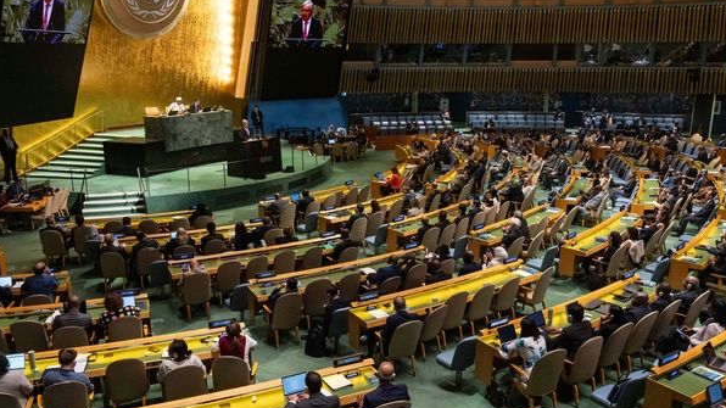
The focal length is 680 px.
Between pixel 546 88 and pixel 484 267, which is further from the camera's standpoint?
pixel 546 88

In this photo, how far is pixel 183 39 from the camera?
25375 mm

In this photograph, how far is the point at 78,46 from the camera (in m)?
19.5

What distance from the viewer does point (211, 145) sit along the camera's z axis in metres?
22.2

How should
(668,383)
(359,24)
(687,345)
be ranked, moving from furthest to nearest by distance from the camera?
(359,24) > (687,345) > (668,383)

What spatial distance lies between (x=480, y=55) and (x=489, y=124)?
3.64 metres

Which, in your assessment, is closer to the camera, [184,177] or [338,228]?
[338,228]

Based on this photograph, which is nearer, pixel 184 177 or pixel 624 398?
pixel 624 398

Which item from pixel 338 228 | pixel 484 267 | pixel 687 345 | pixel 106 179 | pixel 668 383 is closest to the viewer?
pixel 668 383

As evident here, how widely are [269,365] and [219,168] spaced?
1370 cm

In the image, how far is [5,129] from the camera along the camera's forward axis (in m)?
18.7

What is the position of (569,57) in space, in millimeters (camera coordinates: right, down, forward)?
(10468, -7414, 34292)

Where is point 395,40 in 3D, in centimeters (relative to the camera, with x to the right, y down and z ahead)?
(154, -778, 3229)

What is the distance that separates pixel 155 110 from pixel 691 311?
1679 centimetres

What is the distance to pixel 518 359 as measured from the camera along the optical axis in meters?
7.88

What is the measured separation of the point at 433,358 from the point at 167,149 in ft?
44.3

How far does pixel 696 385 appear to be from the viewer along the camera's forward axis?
6.97 metres

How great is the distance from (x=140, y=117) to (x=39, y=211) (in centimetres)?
927

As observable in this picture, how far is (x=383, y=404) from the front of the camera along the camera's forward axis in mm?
6415

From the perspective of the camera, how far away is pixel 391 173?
20818 millimetres

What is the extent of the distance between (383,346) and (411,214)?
22.3ft

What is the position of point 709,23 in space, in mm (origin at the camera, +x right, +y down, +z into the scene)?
(15041, -7827, 29304)

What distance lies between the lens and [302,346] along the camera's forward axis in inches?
393
